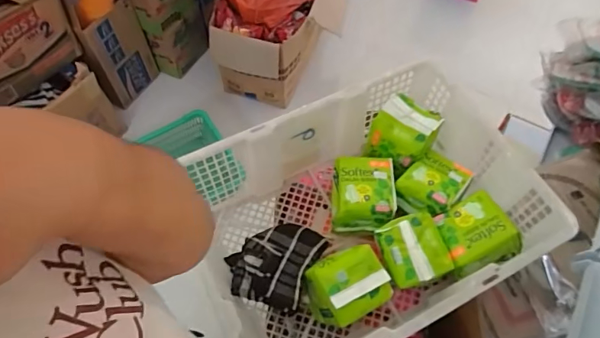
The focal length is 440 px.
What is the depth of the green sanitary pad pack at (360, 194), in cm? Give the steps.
Endpoints: (363, 156), (363, 231)
Real span ≈ 12.3 cm
Span in the image = 231 - 156 = 75 px
Distance from the camera = focal length * real span / span in the image = 440 * 12.3 / 75 = 72.2 cm
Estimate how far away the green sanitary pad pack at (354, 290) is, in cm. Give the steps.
Endpoints: (309, 307), (382, 263)
Real span ≈ 12.3 cm
Span in the image = sqrt((382 - 309)^2 + (307 - 263)^2) = 85 px
Distance from the camera = focal length * real span / span in the image = 440 * 12.3 / 85 = 63.7 cm
